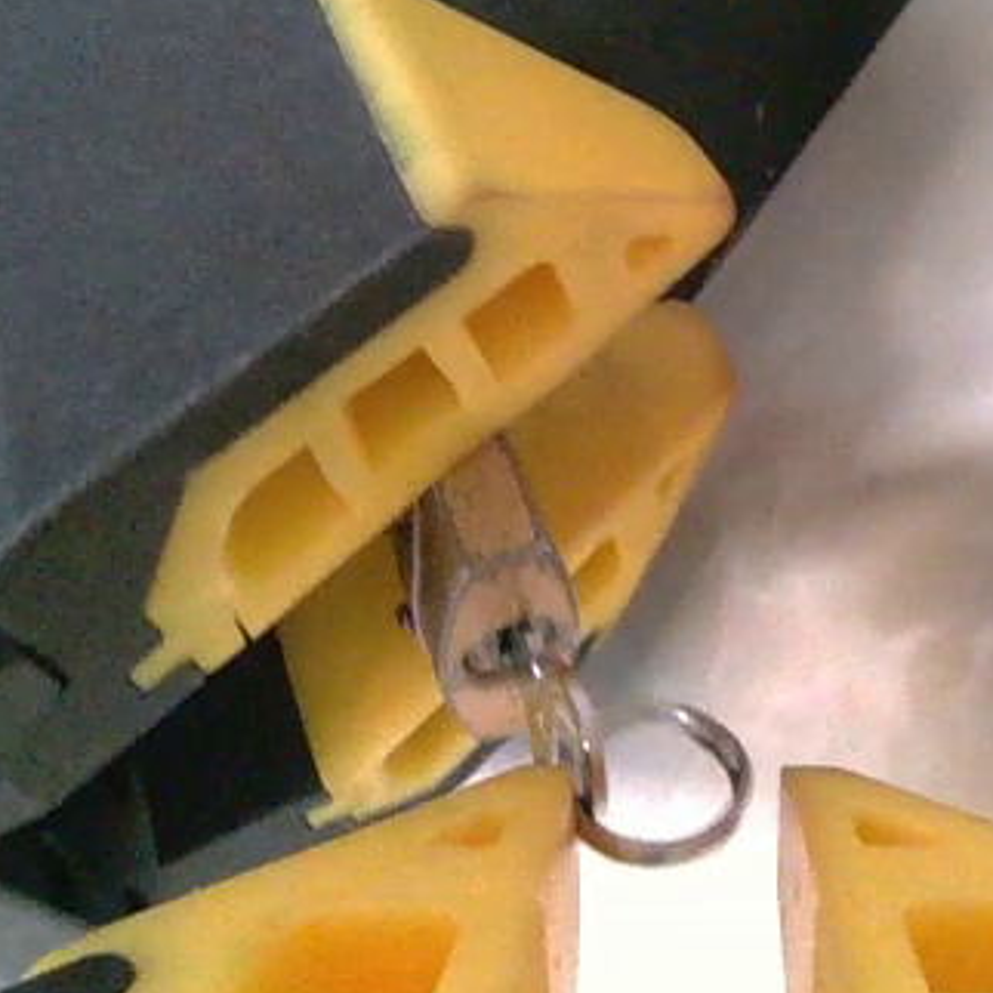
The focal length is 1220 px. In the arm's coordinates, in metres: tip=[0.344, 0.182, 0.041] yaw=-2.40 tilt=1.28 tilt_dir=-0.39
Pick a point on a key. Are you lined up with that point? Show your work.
Key: pixel (513, 661)
Going straight down, the gripper lands at: (976, 875)
Gap right in the picture ≈ -0.013 m
Gap up in the picture ≈ 0.016 m
Picture right, in the arm's axes = (cos(yaw), sin(yaw)) = (cos(-2.40), sin(-2.40)) = (-0.737, -0.675)
Picture up, in the arm's axes = (-sin(yaw), cos(yaw)) = (0.675, -0.737)
Move = gap right × picture right + gap up × picture up = -0.013 × (-0.737, -0.675) + 0.016 × (0.675, -0.737) = (0.020, -0.003) m
Target = tip + move = (0.344, 0.182) + (0.020, -0.003) = (0.364, 0.179) m
Distance to move = √(0.020² + (-0.003)²) = 0.02022 m
Lined up (within 0.02 m)? 0.02022 ≥ 0.02, so no
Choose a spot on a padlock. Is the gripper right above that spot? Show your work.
Padlock: pixel (464, 528)
Going straight down, the gripper lands at: (976, 875)
Gap right in the picture ≈ -0.003 m
Gap up in the picture ≈ 0.022 m
Picture right, in the arm's axes = (cos(yaw), sin(yaw)) = (cos(-2.40), sin(-2.40)) = (-0.737, -0.675)
Picture up, in the arm's axes = (-sin(yaw), cos(yaw)) = (0.675, -0.737)
Move = gap right × picture right + gap up × picture up = -0.003 × (-0.737, -0.675) + 0.022 × (0.675, -0.737) = (0.017, -0.014) m
Target = tip + move = (0.344, 0.182) + (0.017, -0.014) = (0.361, 0.168) m
Distance to move = √(0.017² + (-0.014)²) = 0.022 m
Lined up (within 0.02 m)? 0.022 ≥ 0.02, so no
